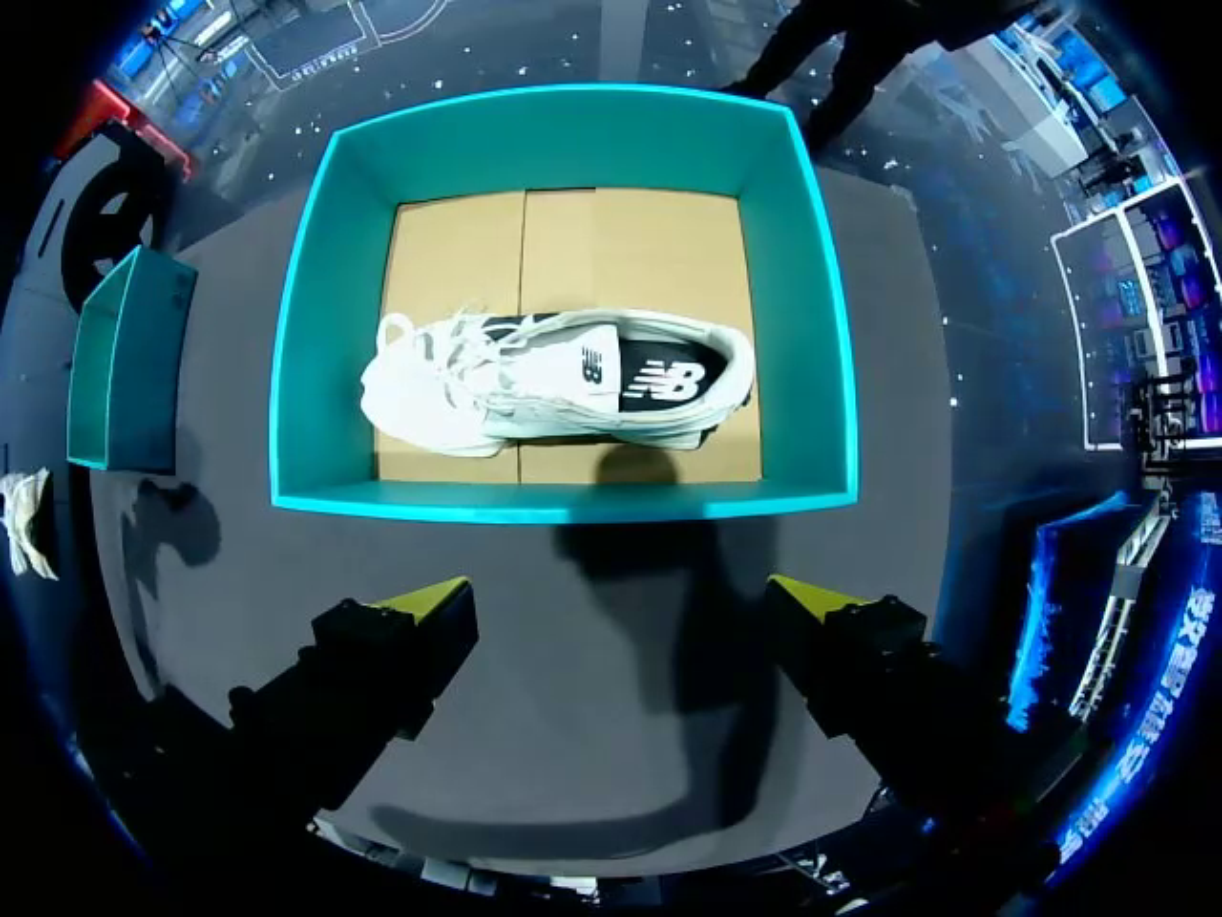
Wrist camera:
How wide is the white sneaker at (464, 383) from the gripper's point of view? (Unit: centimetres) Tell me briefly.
I'd estimate 7.5 cm.
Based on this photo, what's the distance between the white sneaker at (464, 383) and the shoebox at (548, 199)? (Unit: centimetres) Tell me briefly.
They're about 22.3 cm apart.
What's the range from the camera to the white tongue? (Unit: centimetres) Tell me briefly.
24.0 cm, roughly.
